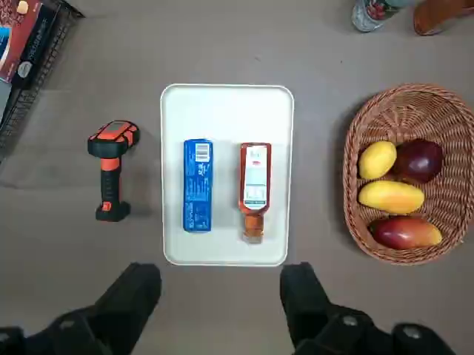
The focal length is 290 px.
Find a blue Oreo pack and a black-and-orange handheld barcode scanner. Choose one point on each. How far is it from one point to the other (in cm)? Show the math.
Blue Oreo pack: at (198, 149), depth ≈ 53.1 cm
Black-and-orange handheld barcode scanner: at (115, 137), depth ≈ 51.0 cm
Offset in the image plane ≈ 14.6 cm
Depth offset = 53.1 - 51.0 = 2.1 cm
Distance = sqrt(offset in the image plane^2 + depth offset^2) = sqrt(14.6^2 + 2.1^2) = 14.8 cm
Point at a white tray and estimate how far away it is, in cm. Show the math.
Position in the image: (229, 115)
Edges: (224, 264), (227, 85)
Span in pixels = sqrt((227 - 224)^2 + (264 - 85)^2) = 179 px
Physical span ≈ 37.7 cm
Depth = focal length * physical span / span in pixels = 290 * 37.7 / 179 = 61.1 cm
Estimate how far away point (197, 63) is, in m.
0.564
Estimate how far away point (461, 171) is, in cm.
55.1
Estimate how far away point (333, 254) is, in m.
0.618
